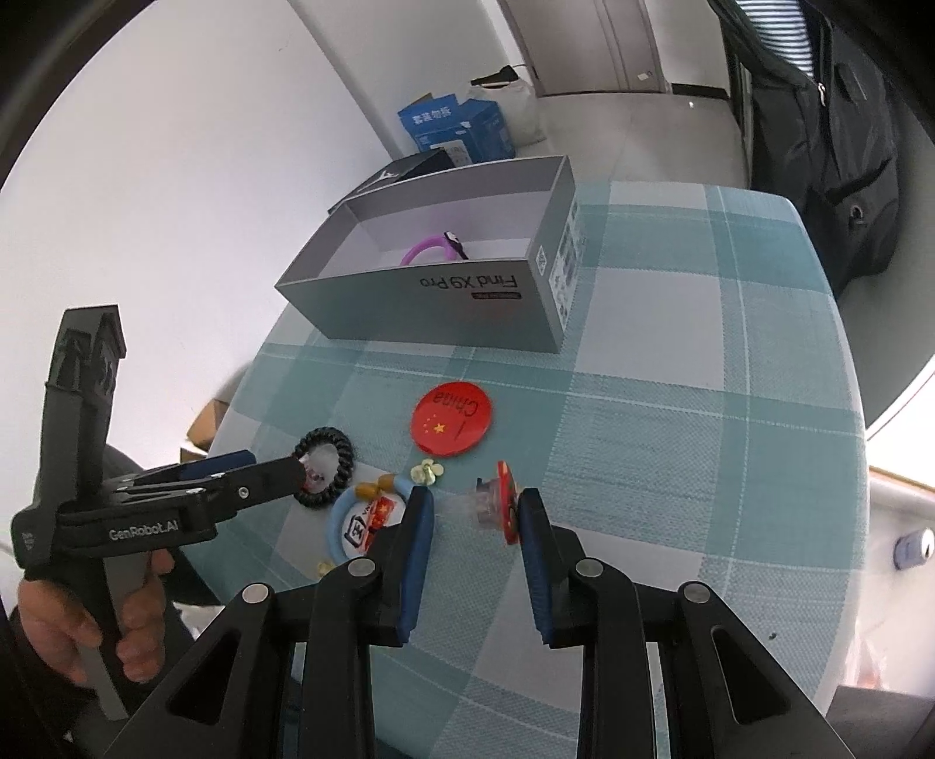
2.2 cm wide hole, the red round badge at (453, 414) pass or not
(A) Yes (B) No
(B)
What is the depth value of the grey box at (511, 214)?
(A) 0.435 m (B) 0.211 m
(B)
